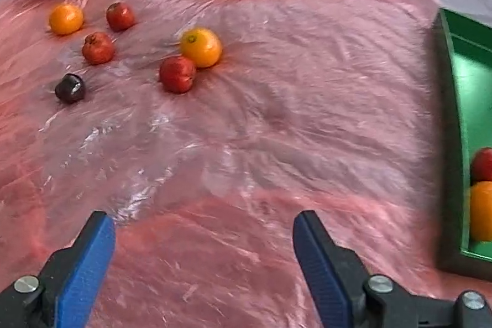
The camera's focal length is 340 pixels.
If the image is turned a quarter turn clockwise, does the orange at <199, 45> end up lower or higher than the red apple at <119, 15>?
lower
In Hebrew reading order, which of the orange at <199, 45> or the red apple would be read first?
the orange
Which side of the photo, top or bottom, should a crop start from so that the red apple disappears before the red fruit at <178, 72>?
top
